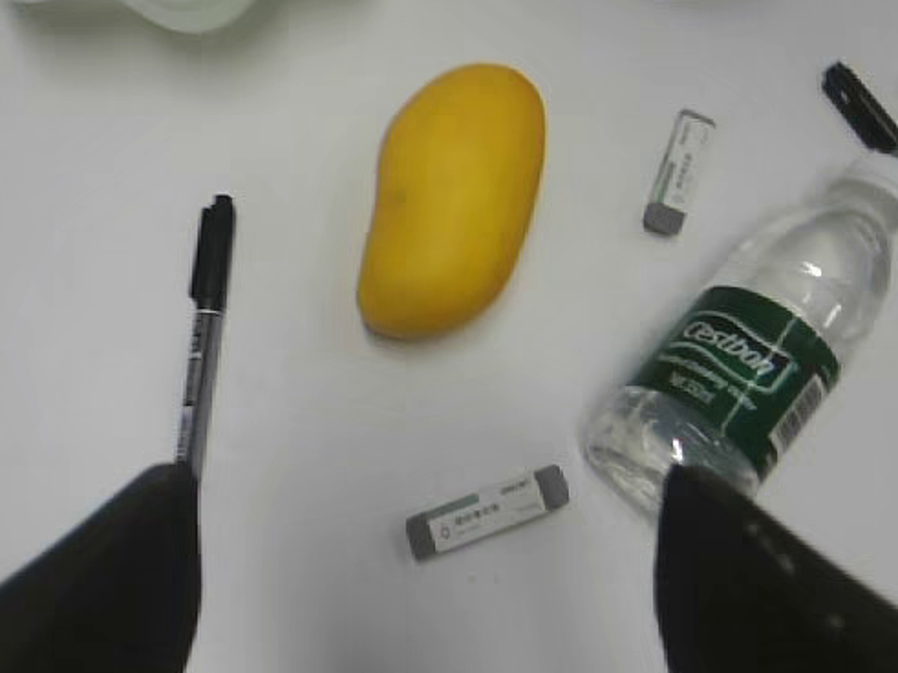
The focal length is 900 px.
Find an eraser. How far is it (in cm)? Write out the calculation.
Pixel: (498, 507)
Endpoints: (410, 540), (566, 482)
Apparent span = √((566 − 410)² + (540 − 482)²) = 166 px
Real span ≈ 6.4 cm
Depth = focal length × real span ÷ apparent span = 900 × 6.4 ÷ 166 = 34.7 cm
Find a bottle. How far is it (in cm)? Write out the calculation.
Pixel: (737, 379)
Endpoints: (712, 285), (831, 387)
Apparent span = √((831 − 712)² + (387 − 285)²) = 157 px
Real span ≈ 5.3 cm
Depth = focal length × real span ÷ apparent span = 900 × 5.3 ÷ 157 = 30.4 cm
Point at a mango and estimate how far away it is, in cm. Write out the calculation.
Pixel: (461, 163)
Endpoints: (432, 333), (477, 64)
Apparent span = √((477 − 432)² + (333 − 64)²) = 273 px
Real span ≈ 10.4 cm
Depth = focal length × real span ÷ apparent span = 900 × 10.4 ÷ 273 = 34.3 cm
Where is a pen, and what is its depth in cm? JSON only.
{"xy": [878, 132], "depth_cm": 40.4}
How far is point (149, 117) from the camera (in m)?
0.388
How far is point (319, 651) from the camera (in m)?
0.327
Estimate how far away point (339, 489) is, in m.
0.345
